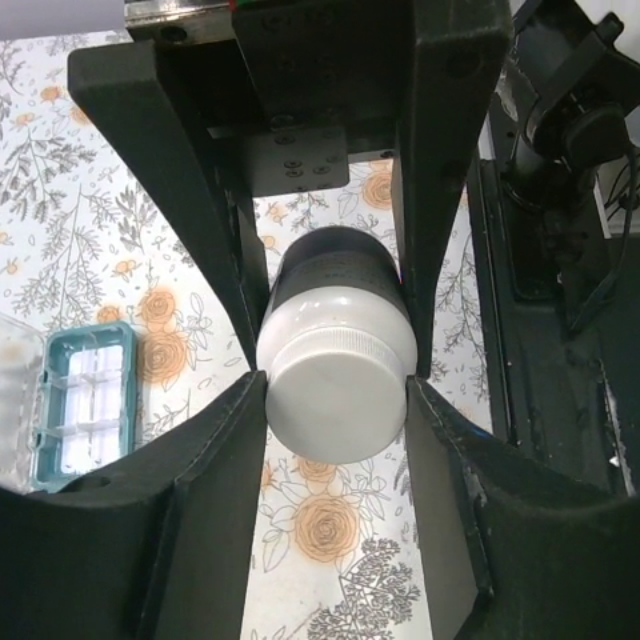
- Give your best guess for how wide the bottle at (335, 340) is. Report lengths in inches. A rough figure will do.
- 2 inches
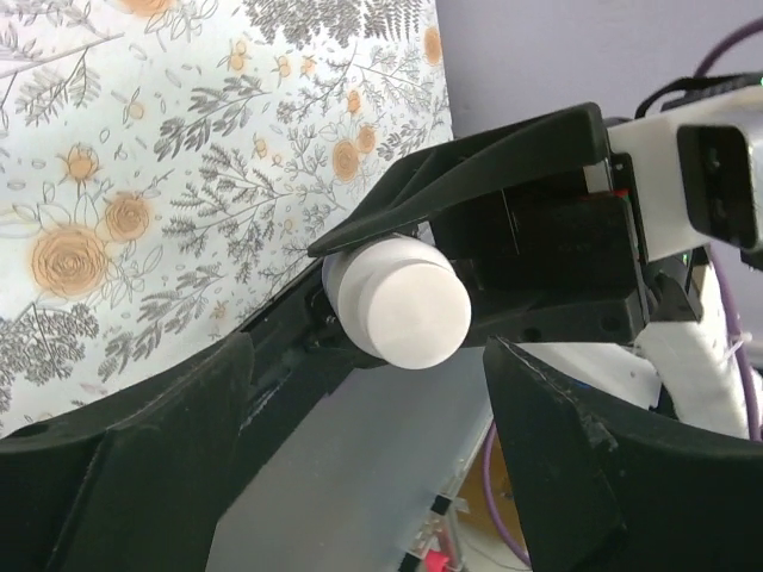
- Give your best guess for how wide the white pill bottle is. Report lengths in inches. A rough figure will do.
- 2 inches
